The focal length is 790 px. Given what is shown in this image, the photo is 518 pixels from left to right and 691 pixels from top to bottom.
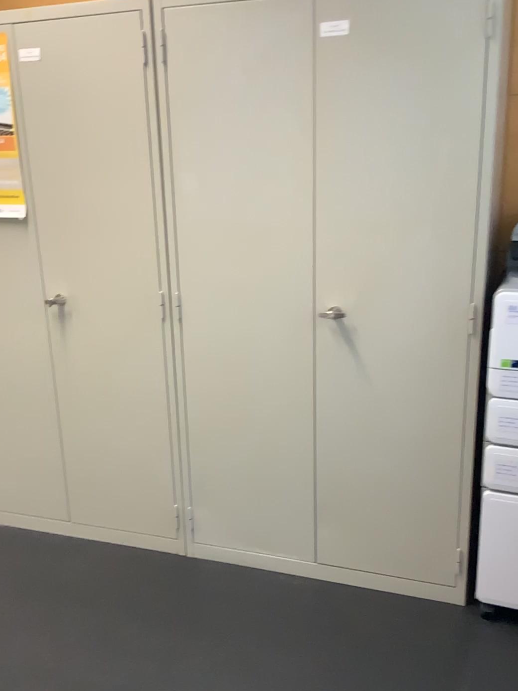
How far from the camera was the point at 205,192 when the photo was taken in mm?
2516

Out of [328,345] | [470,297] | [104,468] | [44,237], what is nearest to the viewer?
[470,297]

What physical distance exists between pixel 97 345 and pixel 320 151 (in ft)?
3.43

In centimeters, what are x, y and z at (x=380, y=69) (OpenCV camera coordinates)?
(34, -76, 225)

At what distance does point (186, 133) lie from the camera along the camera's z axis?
97.6 inches

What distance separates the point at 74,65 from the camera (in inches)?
100

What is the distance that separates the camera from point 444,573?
2585 millimetres

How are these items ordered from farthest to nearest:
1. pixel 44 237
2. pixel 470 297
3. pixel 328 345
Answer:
pixel 44 237, pixel 328 345, pixel 470 297

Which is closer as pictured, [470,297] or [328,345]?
[470,297]

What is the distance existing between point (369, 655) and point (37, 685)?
3.18 feet

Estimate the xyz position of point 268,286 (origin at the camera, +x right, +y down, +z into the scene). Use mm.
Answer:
(30, -188, 2532)

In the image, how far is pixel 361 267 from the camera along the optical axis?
7.92 feet

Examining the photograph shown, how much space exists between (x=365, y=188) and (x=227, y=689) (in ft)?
4.87

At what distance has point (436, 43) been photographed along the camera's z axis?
2.19 meters

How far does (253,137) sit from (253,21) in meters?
0.32

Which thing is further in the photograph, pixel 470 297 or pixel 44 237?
pixel 44 237

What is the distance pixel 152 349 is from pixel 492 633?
1.42 meters

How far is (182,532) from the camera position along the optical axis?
2.89 m

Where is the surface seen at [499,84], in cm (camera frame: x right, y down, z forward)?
(66, -71, 222)

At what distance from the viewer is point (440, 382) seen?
7.92ft

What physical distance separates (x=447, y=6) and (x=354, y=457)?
1.34 meters

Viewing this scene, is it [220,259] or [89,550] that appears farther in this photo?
[89,550]

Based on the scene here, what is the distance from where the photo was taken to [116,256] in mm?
2684
